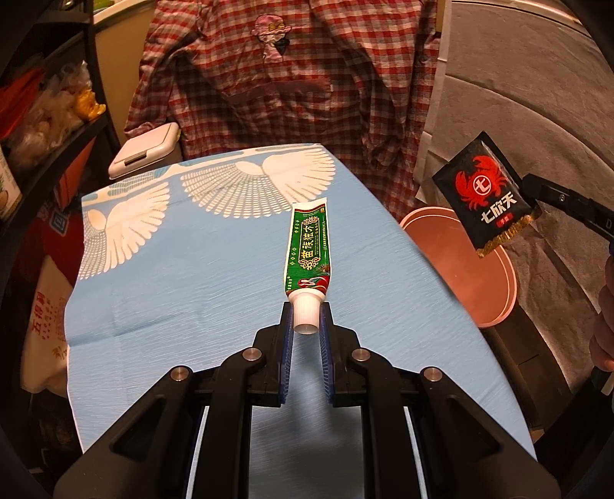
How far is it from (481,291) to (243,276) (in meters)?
0.444

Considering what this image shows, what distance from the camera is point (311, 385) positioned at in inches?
6.84

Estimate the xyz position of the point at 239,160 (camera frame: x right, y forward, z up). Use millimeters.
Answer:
(-120, 384, 158)

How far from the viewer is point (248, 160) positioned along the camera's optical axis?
38.8cm

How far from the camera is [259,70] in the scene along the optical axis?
1.623 feet

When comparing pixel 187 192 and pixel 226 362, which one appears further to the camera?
pixel 187 192

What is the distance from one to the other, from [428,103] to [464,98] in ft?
0.344

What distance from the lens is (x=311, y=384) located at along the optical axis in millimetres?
174

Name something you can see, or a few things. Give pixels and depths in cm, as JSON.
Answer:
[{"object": "red checked shirt", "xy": [292, 85], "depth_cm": 50.3}, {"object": "blue cloth", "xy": [192, 288], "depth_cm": 23.4}, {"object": "green toothpaste tube", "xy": [307, 250], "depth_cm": 13.8}, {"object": "sachet", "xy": [487, 196], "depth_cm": 14.8}, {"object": "pink bin", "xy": [468, 269], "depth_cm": 41.7}, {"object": "white lidded box", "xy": [144, 148], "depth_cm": 44.2}]

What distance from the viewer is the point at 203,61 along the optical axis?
1.430 ft

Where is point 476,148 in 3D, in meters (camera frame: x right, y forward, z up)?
(0.143, 0.149, 0.087)

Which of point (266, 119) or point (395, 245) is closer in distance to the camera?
point (395, 245)

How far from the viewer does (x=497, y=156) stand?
0.136 metres

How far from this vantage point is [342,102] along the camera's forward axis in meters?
0.507

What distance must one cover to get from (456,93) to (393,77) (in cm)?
13.9

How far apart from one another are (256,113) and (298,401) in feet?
2.235

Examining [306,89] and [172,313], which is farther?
[306,89]

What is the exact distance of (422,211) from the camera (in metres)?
0.391
